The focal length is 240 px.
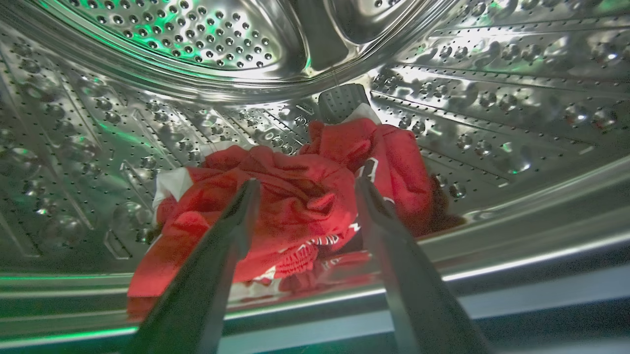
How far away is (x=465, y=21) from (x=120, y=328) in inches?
15.91

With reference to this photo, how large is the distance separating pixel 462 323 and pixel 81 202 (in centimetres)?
26.9

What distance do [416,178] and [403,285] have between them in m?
0.15

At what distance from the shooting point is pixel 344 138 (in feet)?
0.68

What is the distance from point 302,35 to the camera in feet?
1.05

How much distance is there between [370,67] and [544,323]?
1.076ft

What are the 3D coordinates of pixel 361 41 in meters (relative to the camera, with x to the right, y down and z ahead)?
(0.067, -0.181, 0.339)

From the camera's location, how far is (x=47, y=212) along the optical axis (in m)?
0.17

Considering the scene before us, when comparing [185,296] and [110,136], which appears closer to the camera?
[185,296]

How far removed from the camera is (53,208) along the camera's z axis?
0.586 feet

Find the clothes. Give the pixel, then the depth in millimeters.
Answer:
[393,157], 209 millimeters

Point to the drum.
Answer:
(492, 98)

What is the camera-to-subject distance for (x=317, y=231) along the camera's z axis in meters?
0.15

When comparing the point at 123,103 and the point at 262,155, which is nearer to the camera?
the point at 262,155

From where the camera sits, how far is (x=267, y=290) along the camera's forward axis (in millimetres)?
146

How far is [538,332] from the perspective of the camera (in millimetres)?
98

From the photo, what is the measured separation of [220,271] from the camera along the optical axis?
71 mm

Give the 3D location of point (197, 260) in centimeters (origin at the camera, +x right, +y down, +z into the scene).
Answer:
(-3.5, 2.8, 7.2)

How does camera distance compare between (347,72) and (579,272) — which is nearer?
(579,272)
